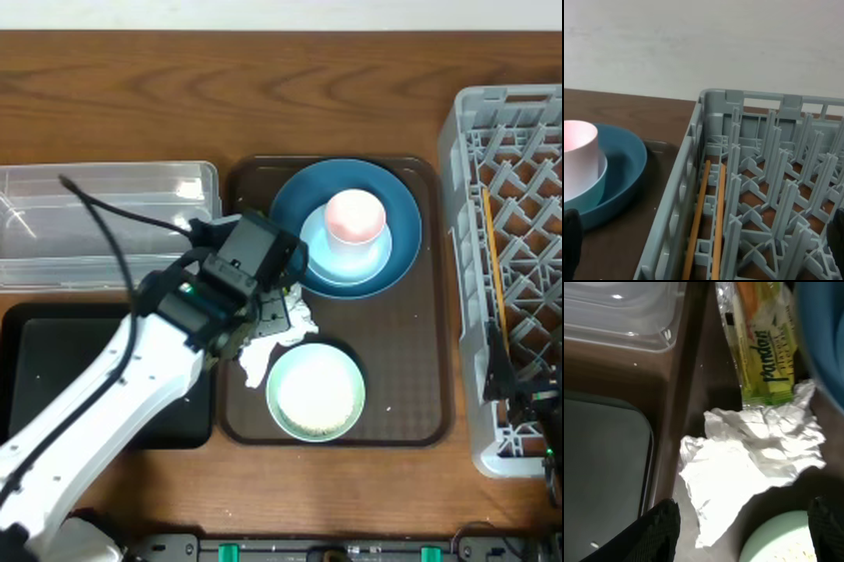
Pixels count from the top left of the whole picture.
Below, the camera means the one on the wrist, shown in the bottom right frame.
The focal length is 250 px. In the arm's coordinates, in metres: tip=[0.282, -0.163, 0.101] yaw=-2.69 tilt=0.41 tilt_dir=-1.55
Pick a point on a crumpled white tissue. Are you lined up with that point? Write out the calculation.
Crumpled white tissue: at (751, 457)
Where the gripper would land: (719, 461)
Gap right in the image ≈ 0.022 m
Gap up in the image ≈ 0.004 m
Image right, in the arm's axes = (cos(yaw), sin(yaw)) = (cos(-2.69), sin(-2.69)) = (-0.900, -0.436)
Image up, in the arm's axes = (-sin(yaw), cos(yaw)) = (0.436, -0.900)
Move = gap right × image right + gap up × image up = 0.022 × (-0.900, -0.436) + 0.004 × (0.436, -0.900) = (-0.018, -0.013) m
New position = tip + move = (0.282, -0.163) + (-0.018, -0.013) = (0.264, -0.176) m
Distance to move = √((-0.018)² + (-0.013)²) = 0.022 m
Lined up (within 0.02 m)? 0.022 ≥ 0.02, so no
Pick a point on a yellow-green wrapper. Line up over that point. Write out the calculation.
Yellow-green wrapper: at (758, 345)
Where the gripper would land: (719, 461)
Gap right in the image ≈ 0.029 m
Gap up in the image ≈ 0.081 m
Image right, in the arm's axes = (cos(yaw), sin(yaw)) = (cos(-2.69), sin(-2.69)) = (-0.900, -0.436)
Image up, in the arm's axes = (-sin(yaw), cos(yaw)) = (0.436, -0.900)
Move = gap right × image right + gap up × image up = 0.029 × (-0.900, -0.436) + 0.081 × (0.436, -0.900) = (0.009, -0.086) m
New position = tip + move = (0.282, -0.163) + (0.009, -0.086) = (0.291, -0.249) m
Distance to move = √(0.009² + (-0.086)²) = 0.086 m
Lined up before moving (within 0.02 m)? 0.086 ≥ 0.02, so no
